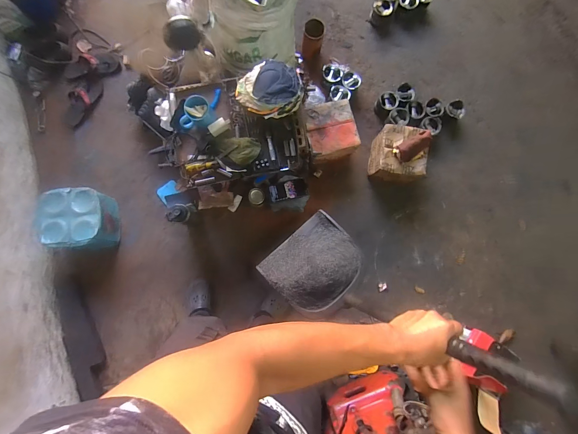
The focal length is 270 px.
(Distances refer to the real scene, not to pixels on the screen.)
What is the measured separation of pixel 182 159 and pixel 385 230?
965mm

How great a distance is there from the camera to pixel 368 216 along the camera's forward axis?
4.312ft

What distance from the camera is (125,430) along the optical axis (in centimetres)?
15.8

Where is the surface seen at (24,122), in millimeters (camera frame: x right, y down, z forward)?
(-1207, -432, 1247)

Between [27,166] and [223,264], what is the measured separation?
97.5cm

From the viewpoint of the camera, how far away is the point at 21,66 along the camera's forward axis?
3.954 feet

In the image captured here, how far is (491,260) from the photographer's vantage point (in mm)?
1316

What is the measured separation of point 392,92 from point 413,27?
39.8cm

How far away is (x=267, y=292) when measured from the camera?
3.941ft

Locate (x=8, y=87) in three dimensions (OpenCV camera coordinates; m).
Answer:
(-1.219, -0.562, 1.186)

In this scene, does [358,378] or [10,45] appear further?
[10,45]

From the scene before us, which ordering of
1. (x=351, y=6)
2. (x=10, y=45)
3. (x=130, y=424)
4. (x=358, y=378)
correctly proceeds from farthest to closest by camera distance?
(x=351, y=6) > (x=10, y=45) > (x=358, y=378) > (x=130, y=424)

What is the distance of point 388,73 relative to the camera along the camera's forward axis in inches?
54.98

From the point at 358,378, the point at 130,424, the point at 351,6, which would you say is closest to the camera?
the point at 130,424

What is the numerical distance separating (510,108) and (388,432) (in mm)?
1474

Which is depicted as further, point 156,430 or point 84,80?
point 84,80

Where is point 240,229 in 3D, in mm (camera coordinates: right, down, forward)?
(-228, 58, 1275)

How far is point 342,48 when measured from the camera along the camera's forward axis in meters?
1.403

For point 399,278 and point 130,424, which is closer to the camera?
point 130,424

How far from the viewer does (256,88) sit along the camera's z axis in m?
0.870

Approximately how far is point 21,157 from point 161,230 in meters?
0.667

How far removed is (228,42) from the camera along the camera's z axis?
3.515 ft

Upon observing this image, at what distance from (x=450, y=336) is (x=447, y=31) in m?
1.587
